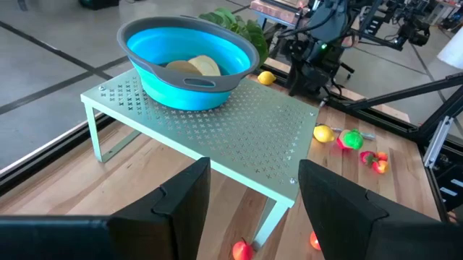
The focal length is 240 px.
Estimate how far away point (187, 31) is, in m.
0.40
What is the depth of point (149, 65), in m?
0.26
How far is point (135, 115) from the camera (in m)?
0.32
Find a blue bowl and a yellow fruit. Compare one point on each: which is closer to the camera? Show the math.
Blue bowl: at (160, 40), depth ≈ 39.1 cm
Yellow fruit: at (265, 78), depth ≈ 74.7 cm
Depths: 39.1 < 74.7
Closer to the camera: blue bowl
